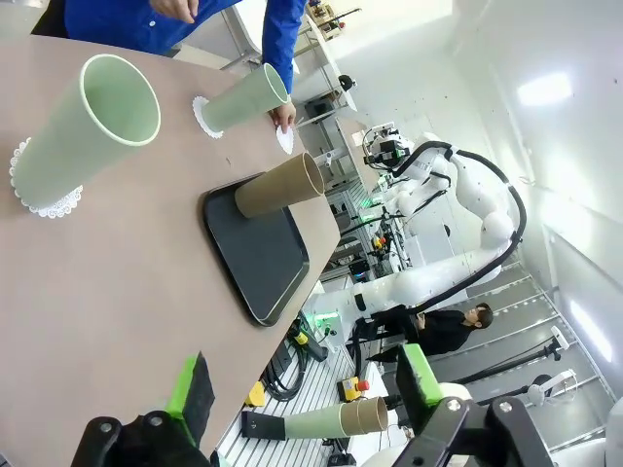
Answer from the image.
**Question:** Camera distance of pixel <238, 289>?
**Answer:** 0.57m

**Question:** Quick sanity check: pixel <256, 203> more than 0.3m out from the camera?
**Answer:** yep

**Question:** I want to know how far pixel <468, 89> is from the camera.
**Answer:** 4.18m

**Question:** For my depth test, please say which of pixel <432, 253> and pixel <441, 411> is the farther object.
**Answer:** pixel <432, 253>

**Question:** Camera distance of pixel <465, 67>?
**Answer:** 4.05m

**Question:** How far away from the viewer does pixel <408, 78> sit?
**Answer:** 4.28m

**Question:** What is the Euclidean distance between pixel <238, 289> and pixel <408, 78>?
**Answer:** 4.55m

